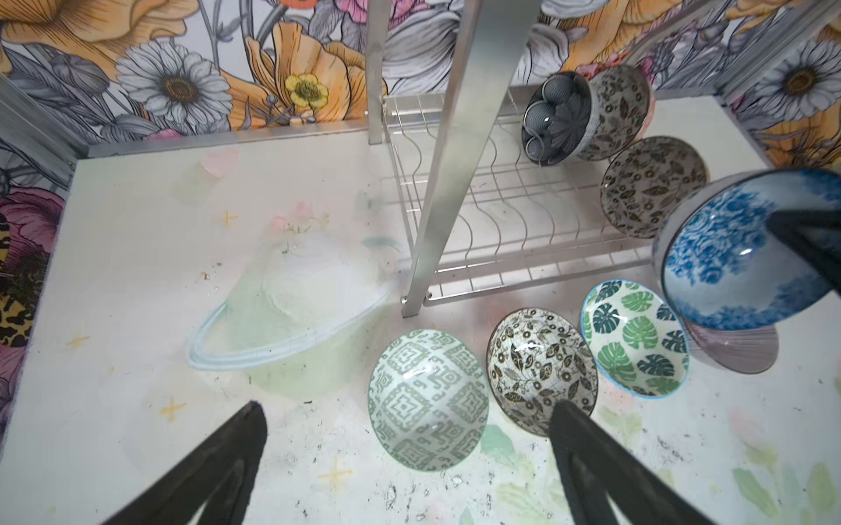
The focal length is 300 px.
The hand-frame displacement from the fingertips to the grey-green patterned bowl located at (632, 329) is 28.6 cm right, 16.1 cm down and 22.9 cm forward.
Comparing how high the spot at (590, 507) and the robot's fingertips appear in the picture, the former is lower.
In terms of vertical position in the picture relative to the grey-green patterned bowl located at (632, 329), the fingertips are further down.
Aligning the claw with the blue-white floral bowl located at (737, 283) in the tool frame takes 26.7 cm right and 3.9 cm down.
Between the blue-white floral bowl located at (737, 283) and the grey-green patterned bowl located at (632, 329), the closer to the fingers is the blue-white floral bowl.
